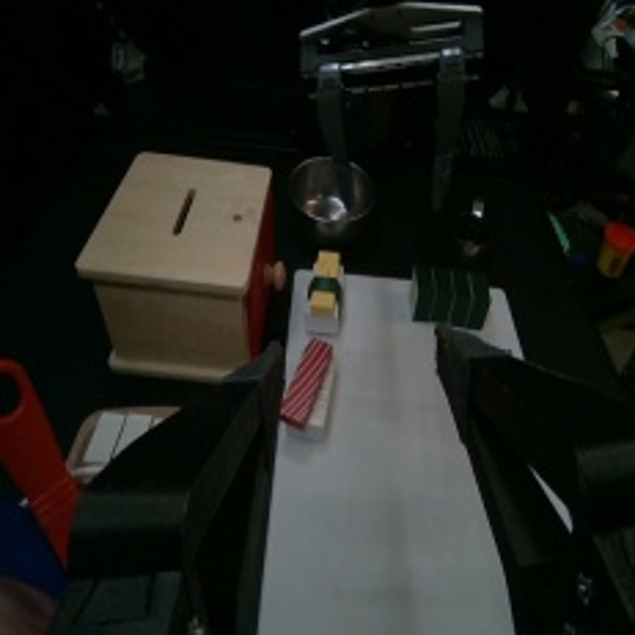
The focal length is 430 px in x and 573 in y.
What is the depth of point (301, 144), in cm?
69.5
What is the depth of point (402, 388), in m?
0.44
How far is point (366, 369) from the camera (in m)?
0.45
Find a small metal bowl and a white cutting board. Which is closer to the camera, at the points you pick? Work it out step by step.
Small metal bowl: at (333, 202), depth ~ 61.1 cm
White cutting board: at (380, 526), depth ~ 36.0 cm
Depths: 36.0 < 61.1
Closer: white cutting board
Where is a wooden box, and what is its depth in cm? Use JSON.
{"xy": [180, 262], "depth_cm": 37.0}
